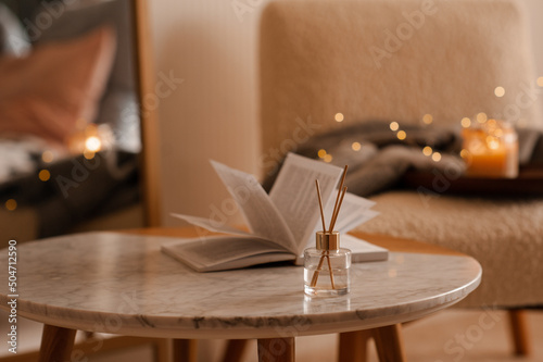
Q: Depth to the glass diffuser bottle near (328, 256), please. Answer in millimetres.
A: 1050 millimetres.
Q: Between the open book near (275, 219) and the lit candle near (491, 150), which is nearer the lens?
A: Should be the open book.
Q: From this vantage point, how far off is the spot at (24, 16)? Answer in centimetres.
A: About 170.6 centimetres.
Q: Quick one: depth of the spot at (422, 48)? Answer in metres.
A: I'd estimate 1.978 metres.
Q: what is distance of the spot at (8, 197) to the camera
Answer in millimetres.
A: Approximately 1704 millimetres.
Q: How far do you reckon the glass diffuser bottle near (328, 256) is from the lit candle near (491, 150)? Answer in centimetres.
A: About 69.2 centimetres apart.
